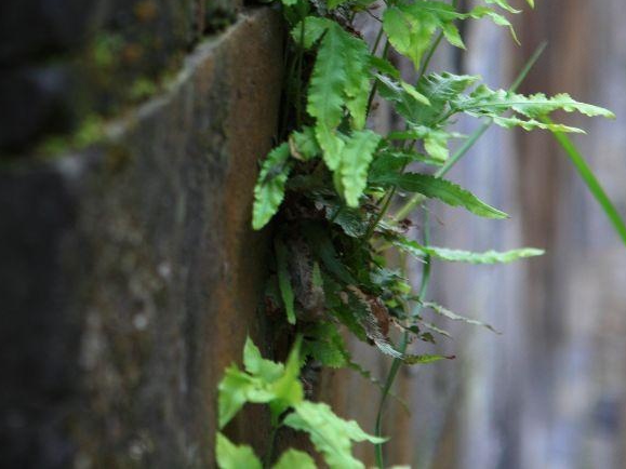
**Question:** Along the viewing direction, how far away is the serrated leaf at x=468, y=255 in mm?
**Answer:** 834

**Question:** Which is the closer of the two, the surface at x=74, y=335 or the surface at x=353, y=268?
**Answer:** surface at x=74, y=335

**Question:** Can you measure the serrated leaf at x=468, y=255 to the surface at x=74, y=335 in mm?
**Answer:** 264

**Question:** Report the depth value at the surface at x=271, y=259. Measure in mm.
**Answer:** 833

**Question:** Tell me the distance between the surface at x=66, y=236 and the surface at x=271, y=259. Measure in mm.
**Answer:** 237

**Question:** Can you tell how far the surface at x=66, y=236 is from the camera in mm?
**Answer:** 613

